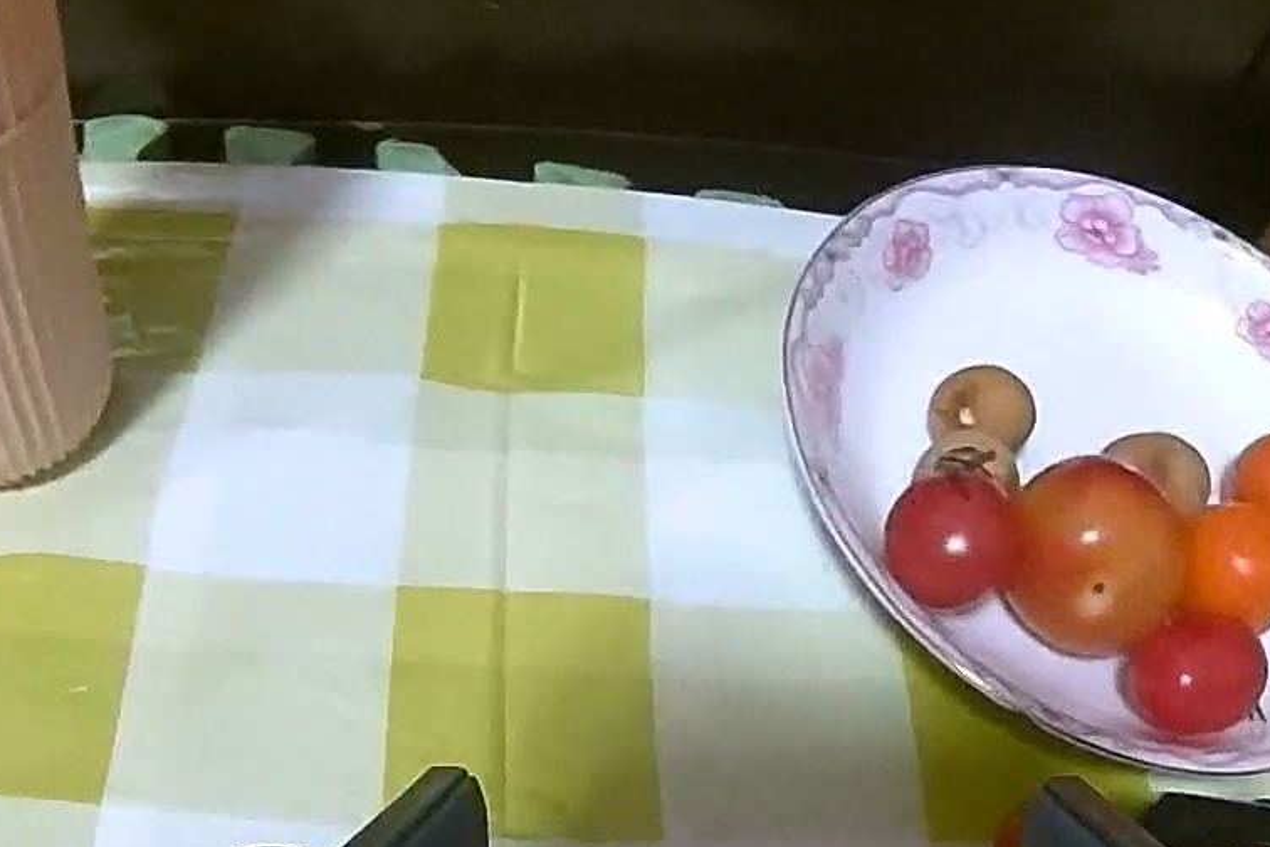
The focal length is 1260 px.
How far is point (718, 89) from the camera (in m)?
0.370
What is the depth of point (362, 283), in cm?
31.1
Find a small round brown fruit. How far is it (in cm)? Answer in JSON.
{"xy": [978, 402], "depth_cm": 29.9}
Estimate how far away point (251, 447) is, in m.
0.276
